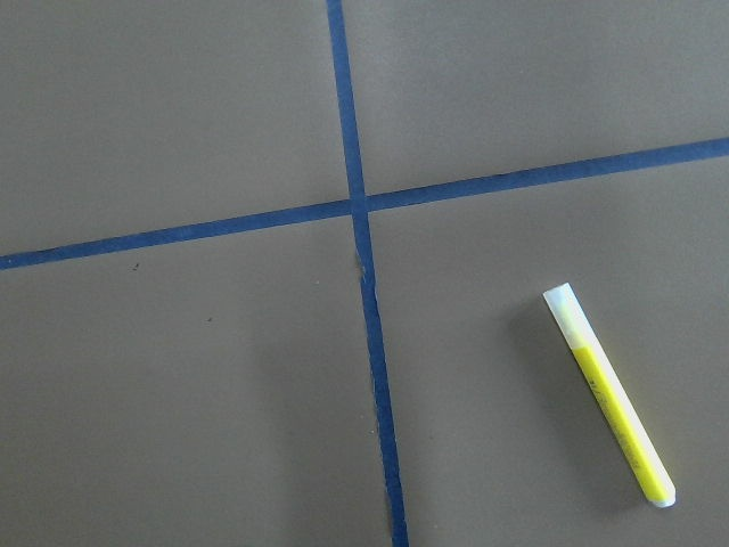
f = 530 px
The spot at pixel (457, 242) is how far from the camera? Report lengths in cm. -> About 32.2 cm
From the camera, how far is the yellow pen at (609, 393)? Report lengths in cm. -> About 29.4 cm
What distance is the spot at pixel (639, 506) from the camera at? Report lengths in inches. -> About 11.8 in
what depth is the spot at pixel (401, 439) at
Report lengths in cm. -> About 32.5 cm
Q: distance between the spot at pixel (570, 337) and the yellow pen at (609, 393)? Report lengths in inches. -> About 1.5 in
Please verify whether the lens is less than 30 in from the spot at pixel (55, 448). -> Yes
